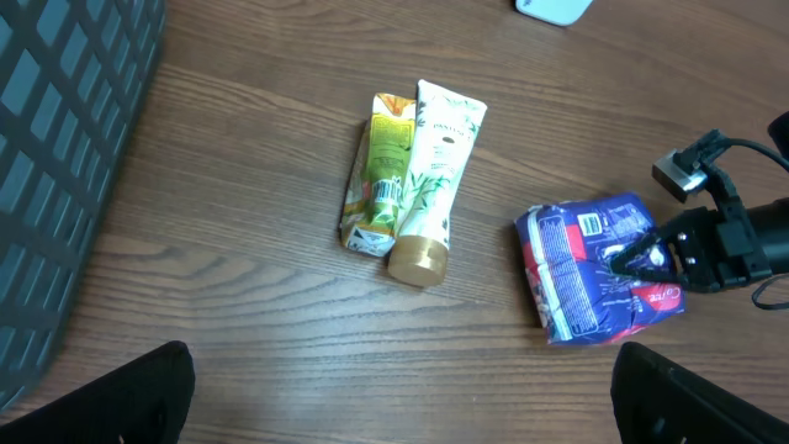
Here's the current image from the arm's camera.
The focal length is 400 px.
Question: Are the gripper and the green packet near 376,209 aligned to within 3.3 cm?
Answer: No.

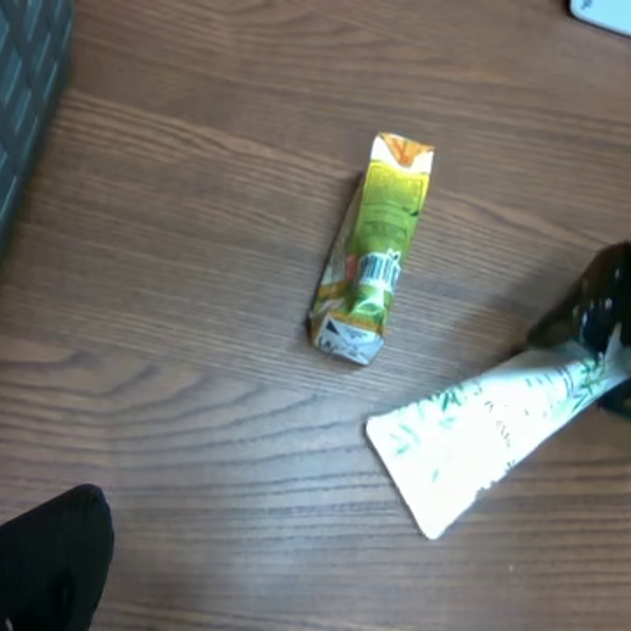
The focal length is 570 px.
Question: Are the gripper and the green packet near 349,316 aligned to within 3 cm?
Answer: No.

